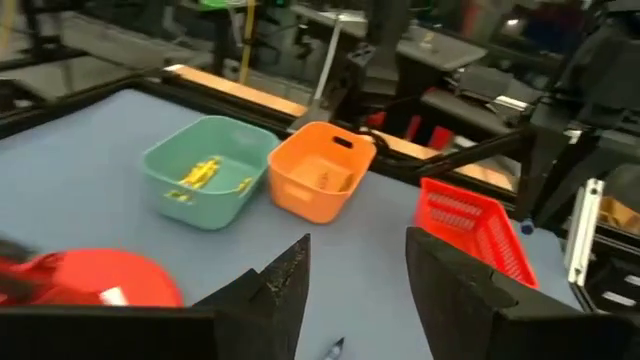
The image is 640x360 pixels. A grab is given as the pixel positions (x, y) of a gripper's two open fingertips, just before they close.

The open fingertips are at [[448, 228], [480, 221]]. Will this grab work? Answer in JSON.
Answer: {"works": false, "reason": "finger_hits_object"}

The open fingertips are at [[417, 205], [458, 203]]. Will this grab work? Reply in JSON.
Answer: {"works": false, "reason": "too_narrow"}

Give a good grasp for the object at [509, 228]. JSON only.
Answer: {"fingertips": [[406, 221], [430, 229]]}

